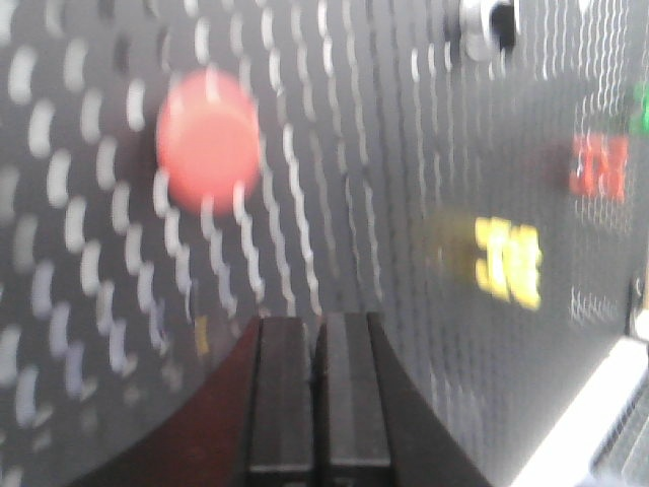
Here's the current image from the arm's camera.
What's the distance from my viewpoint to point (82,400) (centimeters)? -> 17.5 cm.
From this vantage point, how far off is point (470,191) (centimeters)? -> 33.1 cm.
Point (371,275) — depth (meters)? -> 0.274 m.
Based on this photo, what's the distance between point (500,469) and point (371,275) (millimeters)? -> 289 mm.
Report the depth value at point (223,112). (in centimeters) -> 17.4 cm.
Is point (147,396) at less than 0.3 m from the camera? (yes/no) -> Yes.
